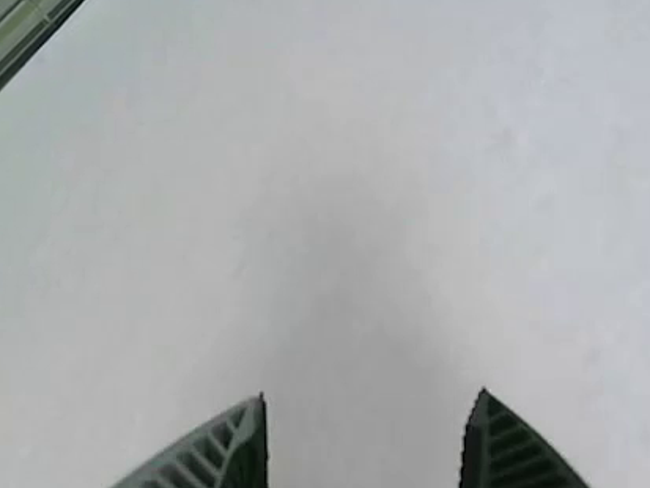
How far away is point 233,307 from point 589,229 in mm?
123

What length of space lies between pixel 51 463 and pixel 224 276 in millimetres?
95

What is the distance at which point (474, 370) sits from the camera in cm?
20.4

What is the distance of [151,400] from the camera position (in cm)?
25.3

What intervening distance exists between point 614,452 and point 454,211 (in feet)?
0.287

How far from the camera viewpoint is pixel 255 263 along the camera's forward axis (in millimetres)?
262

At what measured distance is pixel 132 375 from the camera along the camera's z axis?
0.263 meters

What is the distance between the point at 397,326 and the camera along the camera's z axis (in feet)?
0.727

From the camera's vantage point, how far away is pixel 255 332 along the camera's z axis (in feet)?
0.809

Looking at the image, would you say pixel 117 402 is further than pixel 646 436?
Yes

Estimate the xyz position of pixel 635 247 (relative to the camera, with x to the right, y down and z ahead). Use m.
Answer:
(0.088, 0.001, 0.206)

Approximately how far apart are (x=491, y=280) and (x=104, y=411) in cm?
14.9

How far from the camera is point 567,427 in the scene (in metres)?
0.190

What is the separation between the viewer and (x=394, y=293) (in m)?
0.228

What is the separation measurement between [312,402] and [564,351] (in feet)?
0.251

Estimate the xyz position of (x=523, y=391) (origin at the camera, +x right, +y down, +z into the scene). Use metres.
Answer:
(0.055, 0.041, 0.200)

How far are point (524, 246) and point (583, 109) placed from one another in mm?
51

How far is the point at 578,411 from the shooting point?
7.54 inches

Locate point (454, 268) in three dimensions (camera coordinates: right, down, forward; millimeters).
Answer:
(40, 8, 222)
